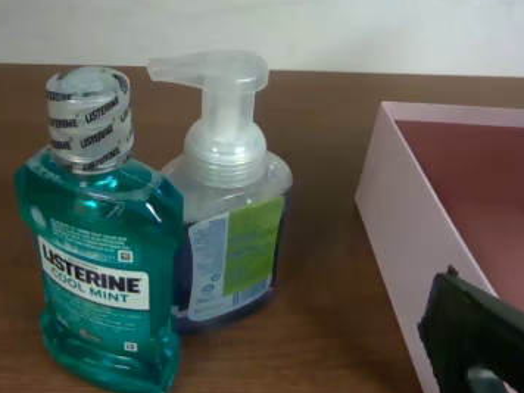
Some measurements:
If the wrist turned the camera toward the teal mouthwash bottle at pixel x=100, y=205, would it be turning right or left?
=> Left
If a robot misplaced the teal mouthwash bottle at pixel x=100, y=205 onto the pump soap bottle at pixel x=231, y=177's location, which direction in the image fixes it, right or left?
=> Left
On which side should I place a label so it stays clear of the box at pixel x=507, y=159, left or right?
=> Left
